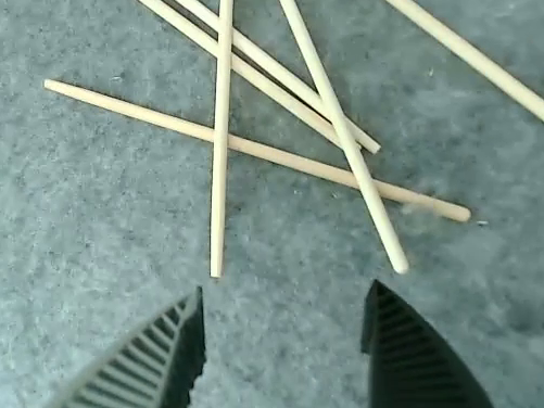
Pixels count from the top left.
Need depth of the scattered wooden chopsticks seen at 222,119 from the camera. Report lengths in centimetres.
Roughly 19.8 cm.
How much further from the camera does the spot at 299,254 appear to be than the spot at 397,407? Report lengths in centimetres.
Roughly 11.0 cm.
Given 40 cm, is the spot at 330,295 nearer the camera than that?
Yep.
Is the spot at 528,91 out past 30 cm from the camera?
Nope.
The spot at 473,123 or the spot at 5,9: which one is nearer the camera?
The spot at 473,123.
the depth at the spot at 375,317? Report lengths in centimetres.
Roughly 11.1 cm.
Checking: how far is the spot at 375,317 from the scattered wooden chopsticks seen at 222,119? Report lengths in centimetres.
Roughly 11.4 cm.
